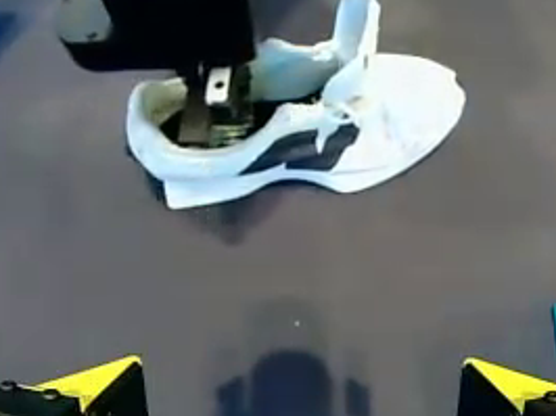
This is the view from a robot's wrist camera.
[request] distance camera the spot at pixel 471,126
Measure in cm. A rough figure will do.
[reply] That's 41 centimetres.
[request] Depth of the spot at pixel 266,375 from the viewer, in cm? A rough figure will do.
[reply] Somewhere near 35 centimetres.
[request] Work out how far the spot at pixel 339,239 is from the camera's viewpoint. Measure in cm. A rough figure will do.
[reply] I'd say 38 centimetres.
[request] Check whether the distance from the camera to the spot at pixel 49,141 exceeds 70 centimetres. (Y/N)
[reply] N
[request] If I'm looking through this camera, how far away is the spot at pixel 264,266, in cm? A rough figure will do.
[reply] 38 centimetres.
